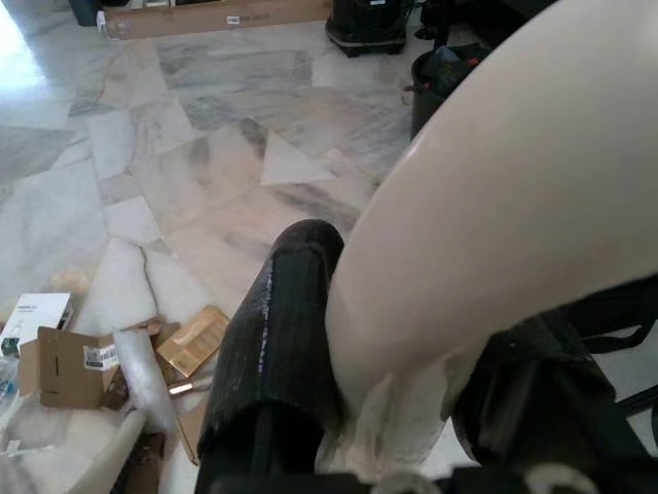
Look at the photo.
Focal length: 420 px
Q: Need depth of the cream dustpan handle at (463, 258) from the camera. [inches]
A: About 2.9 in.
Q: what is distance of the surface at (394, 302) to the camera
[inches]
A: About 3.2 in.
Q: Is it the surface at (525, 166) or the surface at (216, 301) that's farther from the camera?
A: The surface at (216, 301).
Q: Between the surface at (58, 428) and the cream dustpan handle at (463, 258), what's the distance, in inches?
A: About 35.8 in.
Q: I want the one farther from the camera, the surface at (260, 234) or the surface at (58, 428).
A: The surface at (260, 234).
Q: Calculate the distance from the surface at (361, 140) to the surface at (525, 166). [inches]
A: About 48.9 in.
Q: Guess how far the surface at (361, 140) is from the lens. [inches]
A: About 50.0 in.
